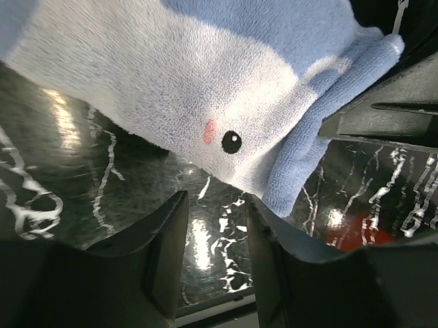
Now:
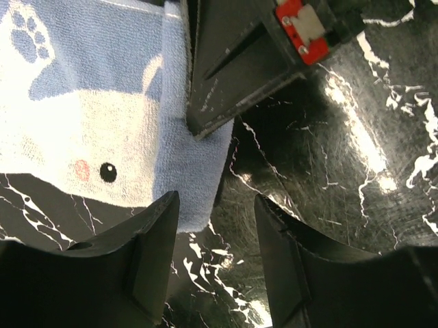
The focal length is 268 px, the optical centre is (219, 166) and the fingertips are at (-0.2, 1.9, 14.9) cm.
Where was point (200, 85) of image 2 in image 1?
[365, 107]
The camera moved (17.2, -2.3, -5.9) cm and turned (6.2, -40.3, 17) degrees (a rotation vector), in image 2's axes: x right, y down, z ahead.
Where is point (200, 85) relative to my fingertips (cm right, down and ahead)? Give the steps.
Match in image 1: (365, 107)
Lens distortion: small
With the camera's turn undone = (365, 107) rotated by (-6.2, 40.3, -17) degrees = (792, -52)
Parallax in x = 792 - 200 = 592 px
Pixels from centre = 792 - 219 = 573 px
Depth = (focal length · move right - pixels from centre · move ahead) / parallax = (268 · 17.2 - 573 · (-5.9)) / 592 = (4609.6 - (-3380.7)) / 592 = 7990.3 / 592 = 13.5 cm
Right of the camera = (x - centre x) · depth / focal length = (200 - 219) · 13.5 / 268 = -1.0 cm
Down from the camera = (y - centre y) · depth / focal length = (85 - 166) · 13.5 / 268 = -4.1 cm
Offset = (right, down, depth) - fingertips = (-1.0, -4.1, 13.5) - (-0.2, 1.9, 14.9) = (-0.8, -6.0, -1.4) cm
If I closed now, would that point be between the fingertips? no
